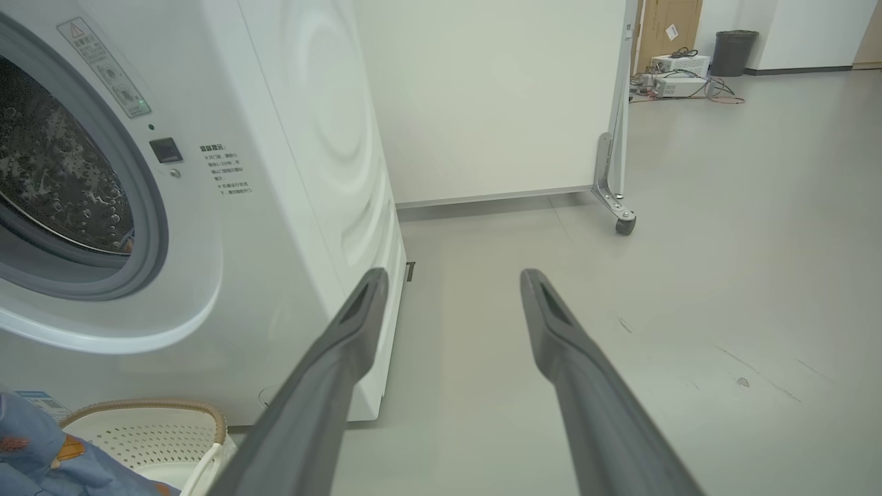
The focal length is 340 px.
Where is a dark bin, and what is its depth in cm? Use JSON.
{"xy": [733, 47], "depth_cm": 284.5}
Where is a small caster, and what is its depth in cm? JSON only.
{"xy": [623, 224], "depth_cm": 90.8}
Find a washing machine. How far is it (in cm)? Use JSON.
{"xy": [200, 221], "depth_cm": 33.1}
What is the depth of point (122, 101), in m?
0.271
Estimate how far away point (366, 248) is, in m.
0.552
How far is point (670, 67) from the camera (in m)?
2.765
